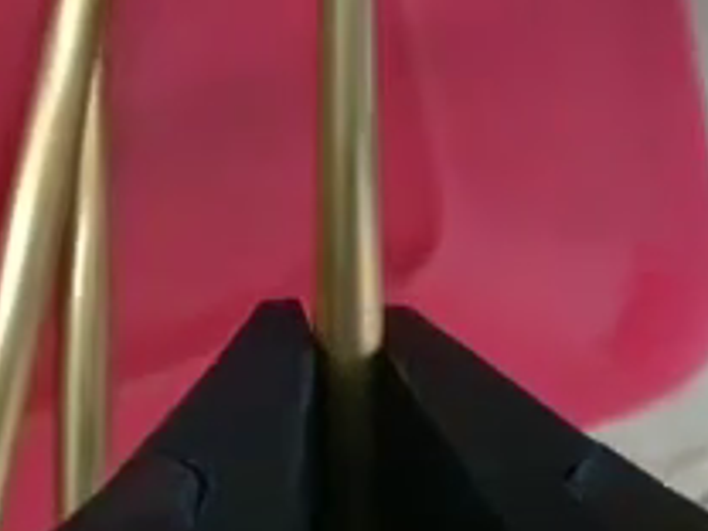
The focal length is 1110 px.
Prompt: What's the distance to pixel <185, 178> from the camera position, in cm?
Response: Around 20.2 centimeters.

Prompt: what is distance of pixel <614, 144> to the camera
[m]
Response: Around 0.189 meters.

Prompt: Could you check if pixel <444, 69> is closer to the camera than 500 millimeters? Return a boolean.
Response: True

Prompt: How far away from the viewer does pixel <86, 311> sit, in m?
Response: Around 0.176 meters.

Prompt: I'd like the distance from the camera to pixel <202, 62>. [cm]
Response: Around 20.1 centimeters.

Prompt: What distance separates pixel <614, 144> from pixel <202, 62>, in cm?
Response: Around 7.4 centimeters.

